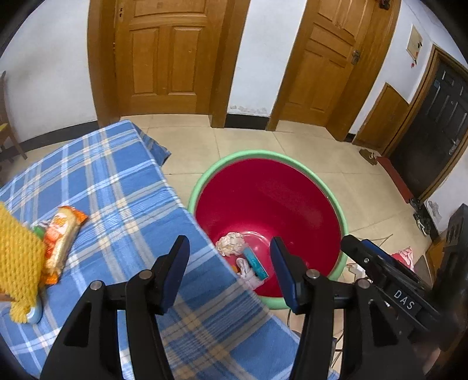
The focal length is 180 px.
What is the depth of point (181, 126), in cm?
125.3
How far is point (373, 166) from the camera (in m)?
1.524
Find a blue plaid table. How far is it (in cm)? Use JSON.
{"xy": [117, 187], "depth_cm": 19.9}
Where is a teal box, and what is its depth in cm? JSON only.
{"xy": [256, 263], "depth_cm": 37.3}
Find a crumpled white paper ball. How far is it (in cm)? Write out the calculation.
Location: (231, 243)
Endpoints: (225, 235), (237, 255)
Span in the image = sqrt((237 - 225)^2 + (255 - 235)^2) = 23 px
Real span: about 5.9 cm
Distance = focal length * real span / span in the image = 180 * 5.9 / 23 = 46.2 cm
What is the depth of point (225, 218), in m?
0.410
